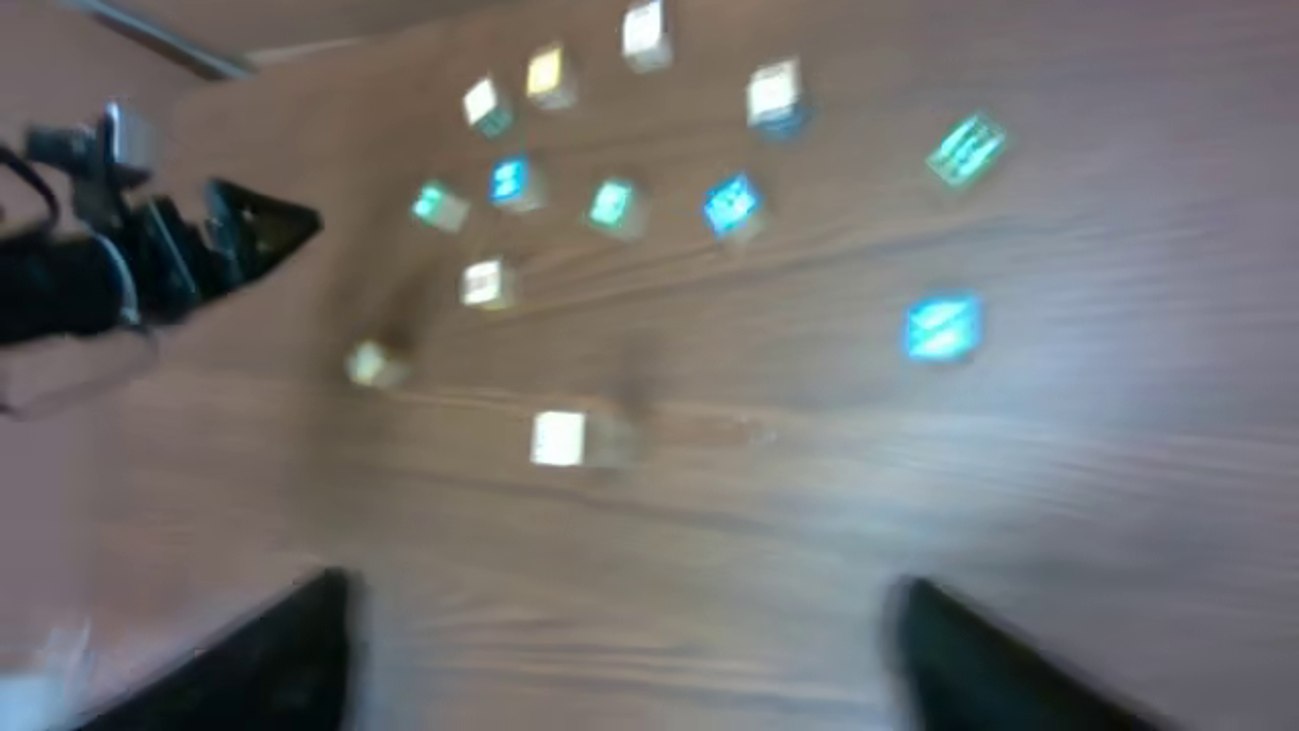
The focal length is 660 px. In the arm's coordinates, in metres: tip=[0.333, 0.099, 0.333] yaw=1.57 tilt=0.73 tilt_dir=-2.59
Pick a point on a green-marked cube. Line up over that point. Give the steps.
Green-marked cube: pixel (616, 216)
Going straight down, the gripper lands at: (887, 512)
Gap right in the picture ≈ -0.173 m
Gap up in the picture ≈ 0.209 m
Picture right, in the arm's axes = (cos(yaw), sin(yaw)) = (cos(1.57), sin(1.57)) = (0.001, 1.000)
Picture up, in the arm's axes = (-sin(yaw), cos(yaw)) = (-1.000, 0.001)
Move = gap right × picture right + gap up × picture up = -0.173 × (0.001, 1.000) + 0.209 × (-1.000, 0.001) = (-0.209, -0.173) m
Goal = tip + move = (0.333, 0.099) + (-0.209, -0.173) = (0.124, -0.074) m
Distance to move = √((-0.209)² + (-0.173)²) = 0.271 m
Lined up already (within 0.02 m)? 0.271 ≥ 0.02, so no
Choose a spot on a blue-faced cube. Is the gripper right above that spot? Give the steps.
Blue-faced cube: pixel (944, 317)
Going straight down, the gripper lands at: (887, 512)
Gap right in the picture ≈ 0.040 m
Gap up in the picture ≈ 0.108 m
Picture right, in the arm's axes = (cos(yaw), sin(yaw)) = (cos(1.57), sin(1.57)) = (0.001, 1.000)
Picture up, in the arm's axes = (-sin(yaw), cos(yaw)) = (-1.000, 0.001)
Move = gap right × picture right + gap up × picture up = 0.040 × (0.001, 1.000) + 0.108 × (-1.000, 0.001) = (-0.108, 0.040) m
Goal = tip + move = (0.333, 0.099) + (-0.108, 0.040) = (0.225, 0.139) m
Distance to move = √((-0.108)² + 0.040²) = 0.115 m
Lined up (within 0.02 m)? 0.115 ≥ 0.02, so no
